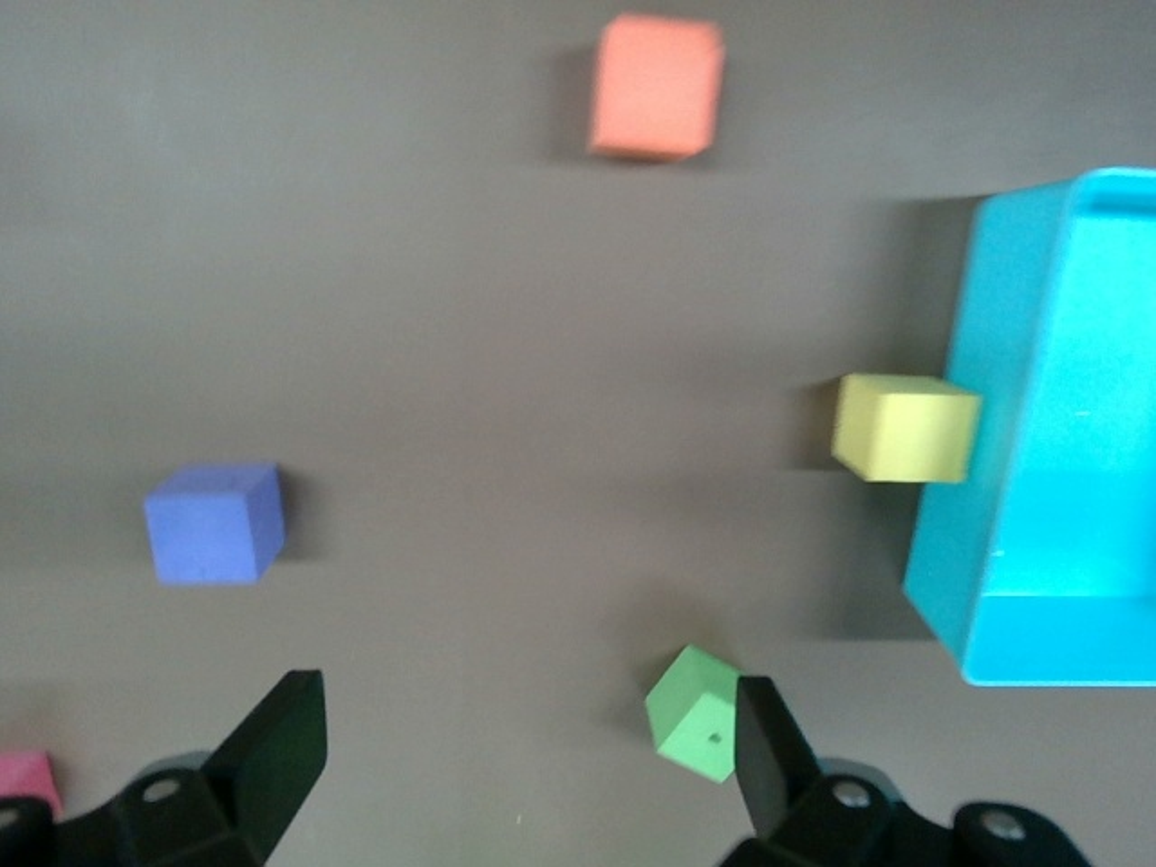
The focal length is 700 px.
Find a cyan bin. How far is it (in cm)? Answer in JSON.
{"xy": [1057, 452], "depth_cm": 52.4}
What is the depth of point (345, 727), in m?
0.559
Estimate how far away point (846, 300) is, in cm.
48.1
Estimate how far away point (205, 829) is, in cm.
9.7
